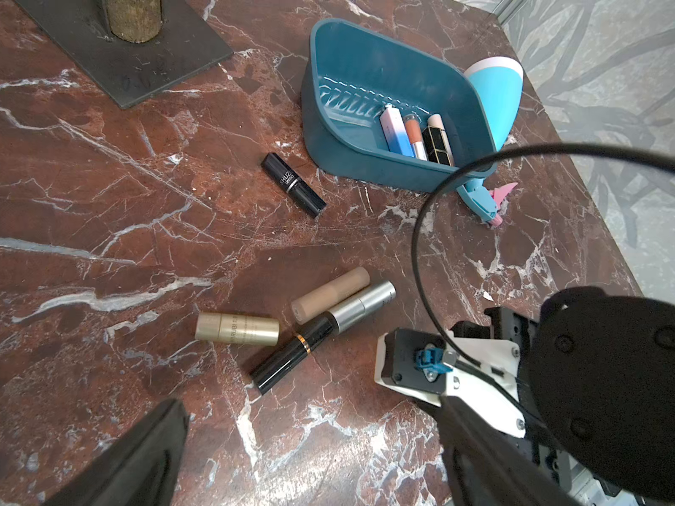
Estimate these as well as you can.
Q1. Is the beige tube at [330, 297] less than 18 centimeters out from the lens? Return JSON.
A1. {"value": false}

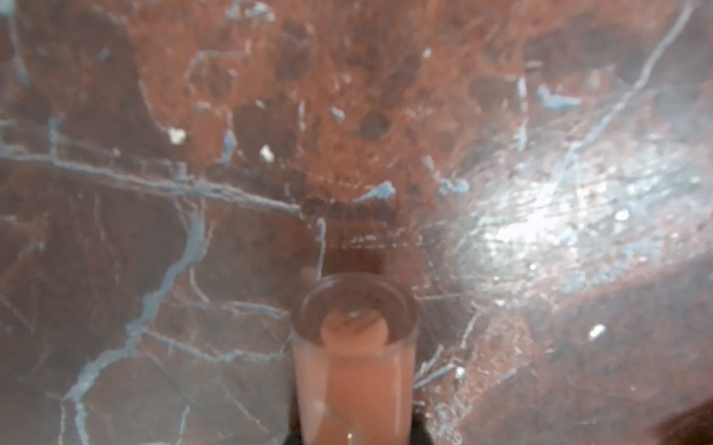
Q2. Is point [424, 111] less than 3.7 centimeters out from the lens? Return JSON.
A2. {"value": false}

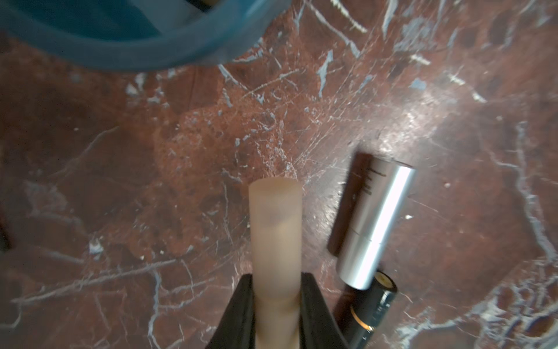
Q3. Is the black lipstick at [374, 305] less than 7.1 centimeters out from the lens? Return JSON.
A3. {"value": false}

